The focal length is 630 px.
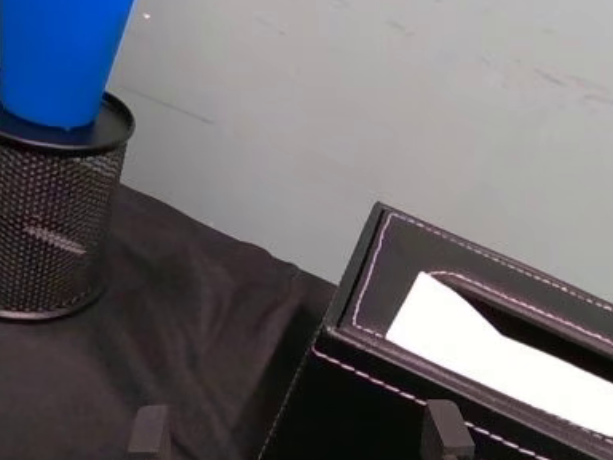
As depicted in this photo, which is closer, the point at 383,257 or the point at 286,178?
the point at 383,257

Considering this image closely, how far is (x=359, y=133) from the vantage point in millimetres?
701

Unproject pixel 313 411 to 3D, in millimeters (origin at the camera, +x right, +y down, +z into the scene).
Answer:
(2, 65, 229)

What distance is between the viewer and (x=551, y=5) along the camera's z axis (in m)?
0.609

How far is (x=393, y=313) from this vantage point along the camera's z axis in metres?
0.240

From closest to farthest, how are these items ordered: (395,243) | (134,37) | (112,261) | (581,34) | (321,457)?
(321,457)
(395,243)
(112,261)
(581,34)
(134,37)

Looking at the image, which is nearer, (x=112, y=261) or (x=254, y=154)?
(x=112, y=261)

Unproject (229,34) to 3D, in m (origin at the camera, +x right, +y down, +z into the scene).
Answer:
(-0.086, -0.216, 0.686)

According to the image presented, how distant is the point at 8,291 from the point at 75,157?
79 mm

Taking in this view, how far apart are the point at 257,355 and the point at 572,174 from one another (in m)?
0.465

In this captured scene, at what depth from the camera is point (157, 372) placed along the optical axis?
29.8 cm

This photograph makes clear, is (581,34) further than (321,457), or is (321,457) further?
(581,34)

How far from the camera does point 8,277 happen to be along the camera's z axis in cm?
28.1

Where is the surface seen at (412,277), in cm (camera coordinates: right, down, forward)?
(4.5, 2.0, 27.3)

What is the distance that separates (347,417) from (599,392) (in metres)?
0.098

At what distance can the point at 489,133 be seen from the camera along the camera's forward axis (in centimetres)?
67.0

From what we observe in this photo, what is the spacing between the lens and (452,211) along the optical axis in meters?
0.716

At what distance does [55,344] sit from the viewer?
29.0cm

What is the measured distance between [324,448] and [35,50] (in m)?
0.195

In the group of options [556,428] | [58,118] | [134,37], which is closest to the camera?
[556,428]

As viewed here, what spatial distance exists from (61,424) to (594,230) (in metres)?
0.600

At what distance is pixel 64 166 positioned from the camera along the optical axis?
10.16 inches

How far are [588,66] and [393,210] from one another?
0.396 m
